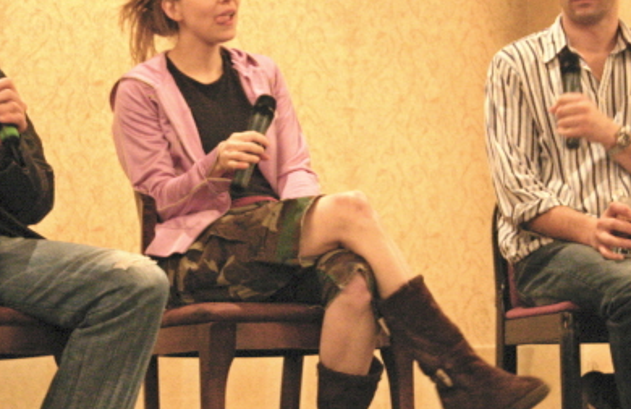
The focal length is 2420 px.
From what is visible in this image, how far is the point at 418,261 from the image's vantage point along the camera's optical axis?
7.02 meters

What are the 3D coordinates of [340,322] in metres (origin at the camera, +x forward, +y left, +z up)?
(4.55, -0.05, -0.22)

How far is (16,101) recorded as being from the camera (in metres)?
4.11

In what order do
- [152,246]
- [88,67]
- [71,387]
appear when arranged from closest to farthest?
[71,387]
[152,246]
[88,67]

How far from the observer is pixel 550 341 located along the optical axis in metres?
5.20

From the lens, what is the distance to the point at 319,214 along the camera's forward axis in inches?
182

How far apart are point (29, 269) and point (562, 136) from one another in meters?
1.56

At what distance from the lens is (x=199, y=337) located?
4526 millimetres

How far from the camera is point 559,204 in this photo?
517 centimetres

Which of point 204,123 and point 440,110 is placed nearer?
point 204,123

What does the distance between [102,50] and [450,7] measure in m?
1.22

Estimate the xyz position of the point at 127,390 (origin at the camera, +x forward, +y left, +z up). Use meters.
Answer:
(4.17, 0.33, -0.32)

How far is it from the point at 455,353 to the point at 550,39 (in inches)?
56.9

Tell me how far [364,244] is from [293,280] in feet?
0.92

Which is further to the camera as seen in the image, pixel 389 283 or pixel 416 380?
pixel 416 380

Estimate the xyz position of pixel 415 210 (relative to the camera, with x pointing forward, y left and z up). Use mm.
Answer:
(7049, -290, -19)

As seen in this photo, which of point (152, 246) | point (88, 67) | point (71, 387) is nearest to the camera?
point (71, 387)

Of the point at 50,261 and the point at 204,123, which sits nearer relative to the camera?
the point at 50,261

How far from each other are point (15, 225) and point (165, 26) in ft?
3.13

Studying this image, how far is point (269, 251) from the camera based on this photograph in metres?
4.65

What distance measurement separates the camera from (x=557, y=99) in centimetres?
511

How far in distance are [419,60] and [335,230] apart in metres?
2.58

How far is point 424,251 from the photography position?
7.05 metres
